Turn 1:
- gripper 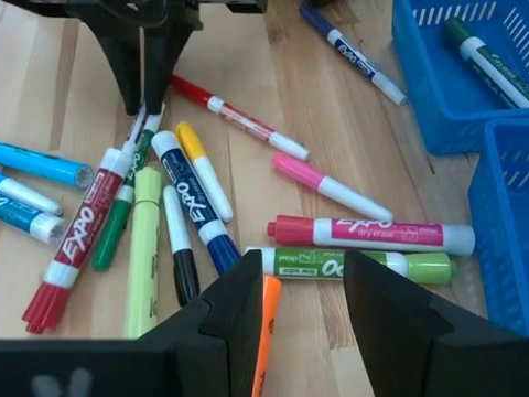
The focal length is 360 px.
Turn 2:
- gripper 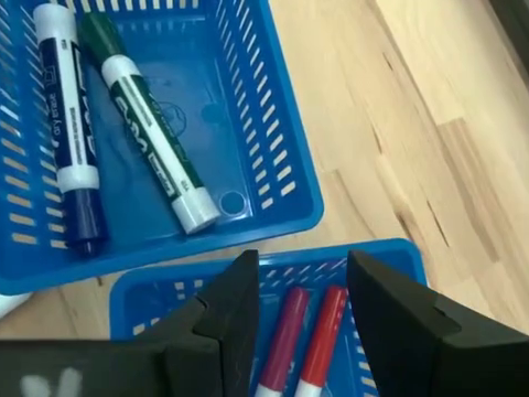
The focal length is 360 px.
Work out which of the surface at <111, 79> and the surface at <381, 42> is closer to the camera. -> surface at <111, 79>
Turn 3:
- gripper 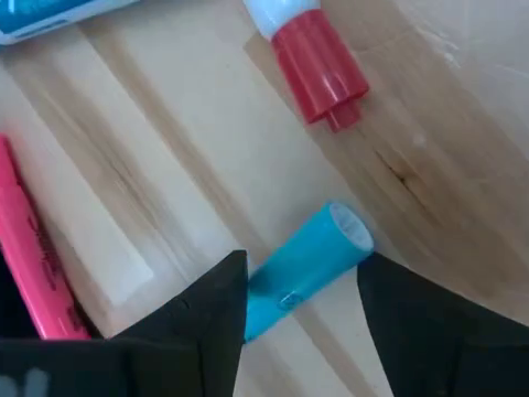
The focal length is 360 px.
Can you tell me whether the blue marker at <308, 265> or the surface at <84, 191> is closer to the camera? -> blue marker at <308, 265>
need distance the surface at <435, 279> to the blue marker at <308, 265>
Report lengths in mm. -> 36
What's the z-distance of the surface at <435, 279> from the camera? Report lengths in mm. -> 98
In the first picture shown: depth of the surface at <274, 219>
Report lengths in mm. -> 236
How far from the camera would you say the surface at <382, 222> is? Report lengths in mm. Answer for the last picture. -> 100
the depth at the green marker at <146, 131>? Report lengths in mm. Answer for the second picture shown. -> 167
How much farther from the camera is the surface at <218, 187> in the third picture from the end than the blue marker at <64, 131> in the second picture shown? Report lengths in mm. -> 85
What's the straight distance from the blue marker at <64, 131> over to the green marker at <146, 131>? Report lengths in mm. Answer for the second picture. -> 34
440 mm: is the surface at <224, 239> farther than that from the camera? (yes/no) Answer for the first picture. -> No
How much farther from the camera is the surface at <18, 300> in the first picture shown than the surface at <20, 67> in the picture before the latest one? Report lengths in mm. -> 78
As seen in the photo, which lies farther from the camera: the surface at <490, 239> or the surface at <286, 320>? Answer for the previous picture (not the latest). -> surface at <490, 239>
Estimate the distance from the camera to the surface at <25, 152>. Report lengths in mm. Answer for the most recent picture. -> 155
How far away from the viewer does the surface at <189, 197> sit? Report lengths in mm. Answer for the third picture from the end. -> 232
